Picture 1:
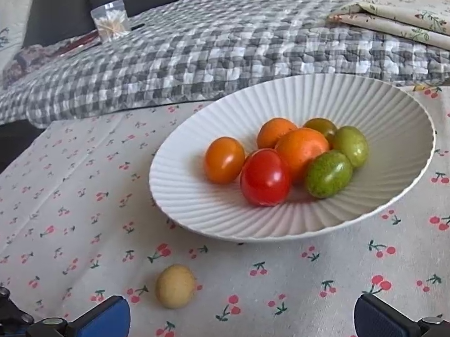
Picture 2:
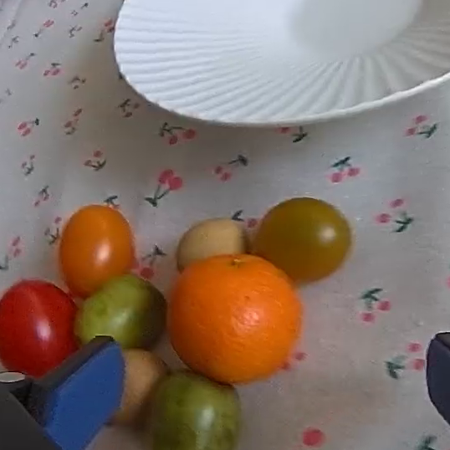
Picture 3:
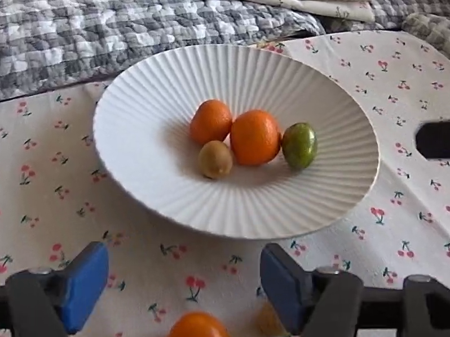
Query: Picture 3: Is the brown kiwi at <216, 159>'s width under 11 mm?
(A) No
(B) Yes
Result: A
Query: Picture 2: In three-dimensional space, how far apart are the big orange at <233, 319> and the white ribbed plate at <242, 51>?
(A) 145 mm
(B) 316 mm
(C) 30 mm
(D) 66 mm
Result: A
